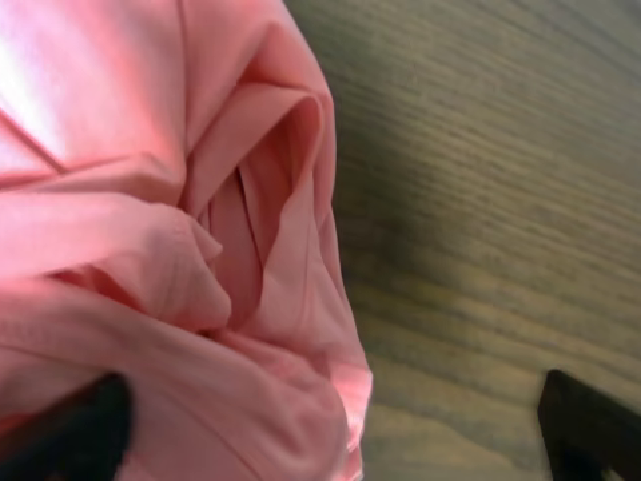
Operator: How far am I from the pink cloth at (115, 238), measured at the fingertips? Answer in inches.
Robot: 2.3 inches
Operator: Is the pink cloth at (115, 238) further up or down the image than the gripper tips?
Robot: up
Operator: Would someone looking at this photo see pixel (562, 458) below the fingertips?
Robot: yes
